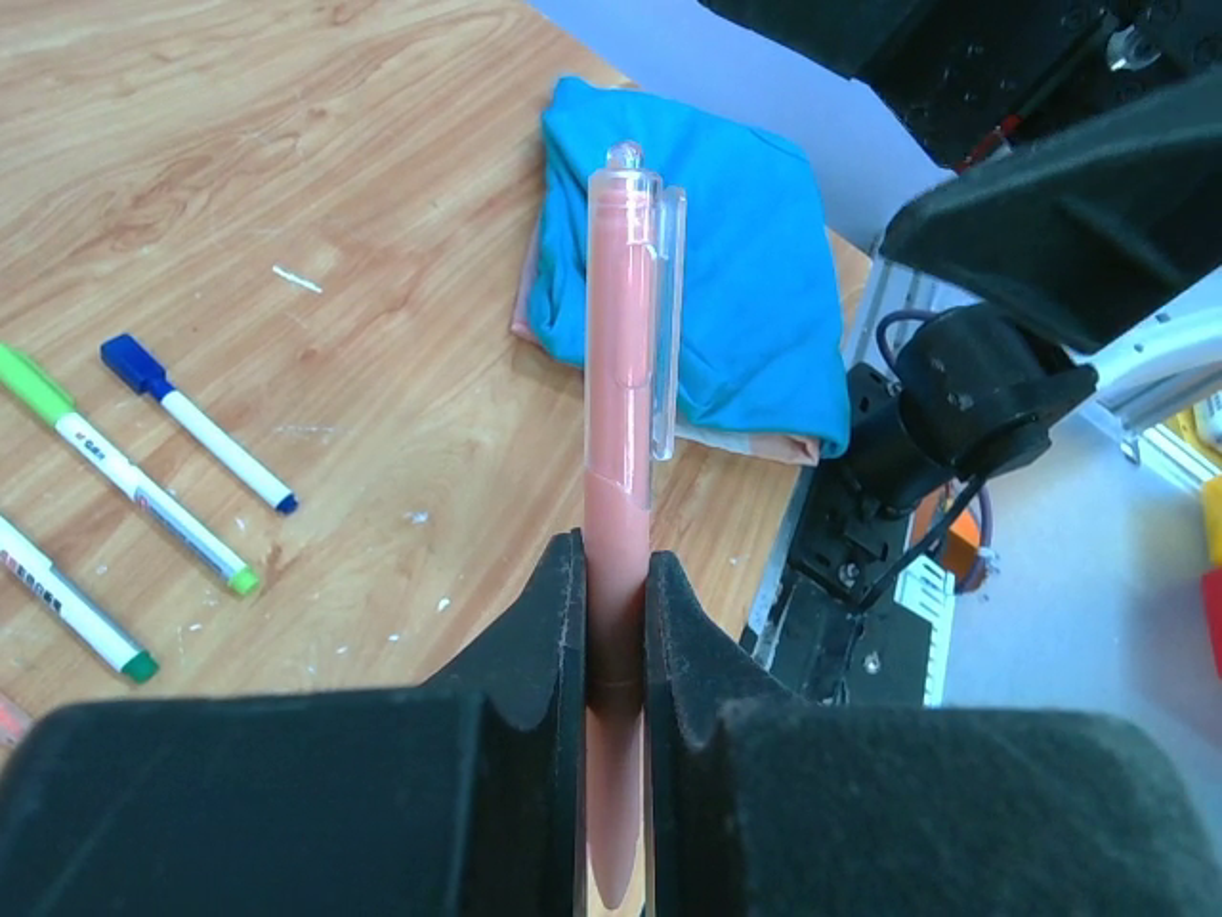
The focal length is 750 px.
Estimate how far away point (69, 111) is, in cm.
37.1
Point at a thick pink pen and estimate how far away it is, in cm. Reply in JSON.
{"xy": [634, 256], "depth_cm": 11.1}
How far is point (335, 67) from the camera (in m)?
0.47
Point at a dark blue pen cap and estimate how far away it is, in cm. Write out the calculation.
Location: (128, 362)
Edges: (108, 340), (164, 395)
Span in the image = √((164 − 108)² + (395 − 340)²) = 78 px
True span ≈ 3.2 cm
Depth = focal length × true span ÷ span in the image = 750 × 3.2 ÷ 78 = 30.8 cm
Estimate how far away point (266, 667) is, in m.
0.29
